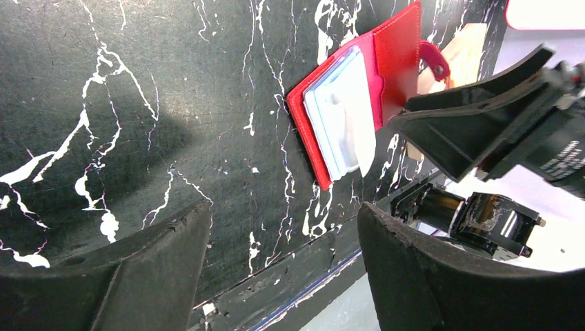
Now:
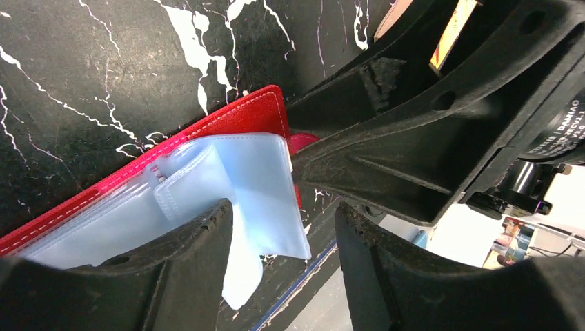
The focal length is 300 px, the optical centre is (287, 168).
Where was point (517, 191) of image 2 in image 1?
[505, 236]
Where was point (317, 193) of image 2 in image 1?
[353, 196]
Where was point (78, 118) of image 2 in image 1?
[268, 68]
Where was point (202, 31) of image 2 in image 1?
[328, 48]
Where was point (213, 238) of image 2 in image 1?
on the gripper
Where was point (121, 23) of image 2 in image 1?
[301, 28]
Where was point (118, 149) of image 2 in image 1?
[275, 95]
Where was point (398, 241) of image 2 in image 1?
on the gripper
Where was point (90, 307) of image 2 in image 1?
on the gripper
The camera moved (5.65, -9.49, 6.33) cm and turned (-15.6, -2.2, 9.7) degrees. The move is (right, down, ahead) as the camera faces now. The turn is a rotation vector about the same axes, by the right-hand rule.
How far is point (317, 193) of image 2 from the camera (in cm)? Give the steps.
Match in image 1: (353, 196)
Lens distortion: small
With the camera's turn undone = (353, 196) rotated by (15.6, 2.2, -9.7) degrees = (363, 101)
Shift in y = 101 - 193 = -92 px
Pixels from centre = 101 - 168 = -67 px
Depth = (focal length * move down - pixels from centre * move ahead) / shift = (300 * (-9.49) - (-67) * 6.33) / (-92) = (-2847 - (-424.11)) / (-92) = -2422.89 / (-92) = 26.3 cm
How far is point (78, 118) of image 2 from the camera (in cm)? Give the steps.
Match in image 1: (268, 68)
Lens distortion: small
With the camera's turn undone = (268, 68) rotated by (15.6, 2.2, -9.7) degrees = (251, -29)
Shift in x = 251 - 78 = 173 px
Pixels from centre = 251 - 287 = -36 px
Depth = (focal length * move right - pixels from centre * move ahead) / shift = (300 * 5.65 - (-36) * 6.33) / 173 = (1695 - (-227.88)) / 173 = 1922.88 / 173 = 11.1 cm
